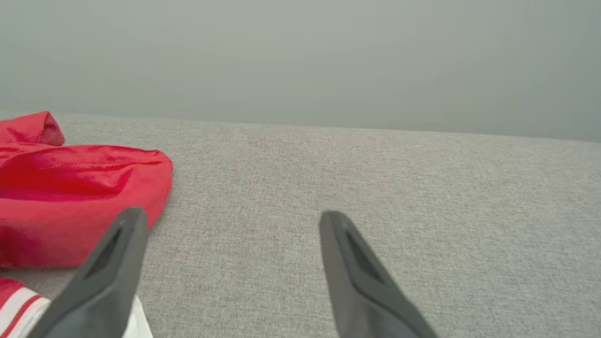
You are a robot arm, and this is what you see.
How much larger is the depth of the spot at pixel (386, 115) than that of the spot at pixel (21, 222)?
Compared with the spot at pixel (21, 222), the spot at pixel (386, 115) is farther from the lens by 44.3 centimetres.
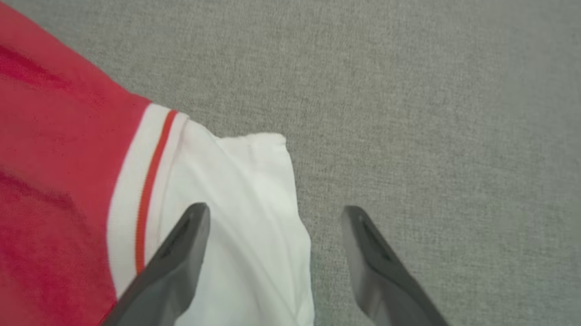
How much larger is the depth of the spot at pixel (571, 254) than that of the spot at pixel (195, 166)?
Compared with the spot at pixel (195, 166), the spot at pixel (571, 254) is farther from the lens by 3.4 centimetres.
